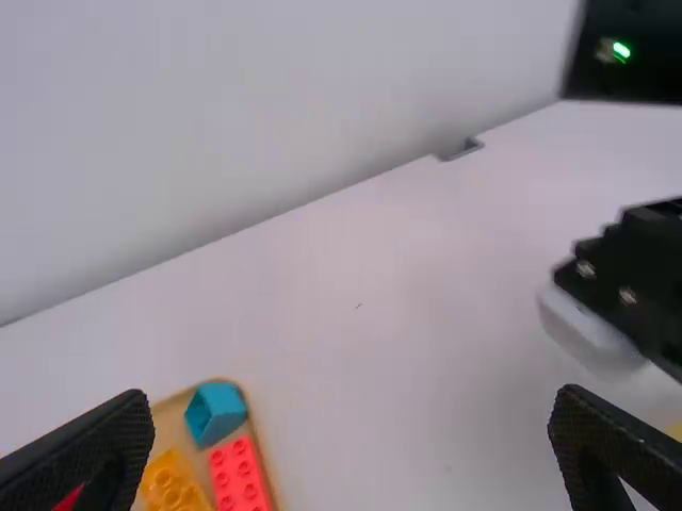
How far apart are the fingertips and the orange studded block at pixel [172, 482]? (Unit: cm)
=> 24.4
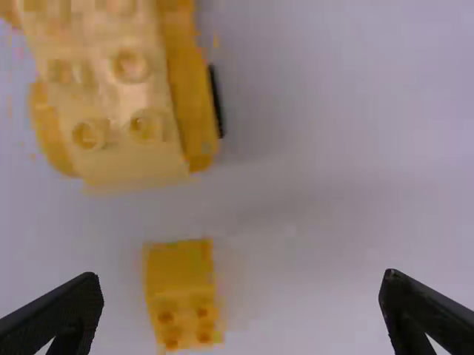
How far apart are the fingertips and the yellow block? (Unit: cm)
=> 3.3
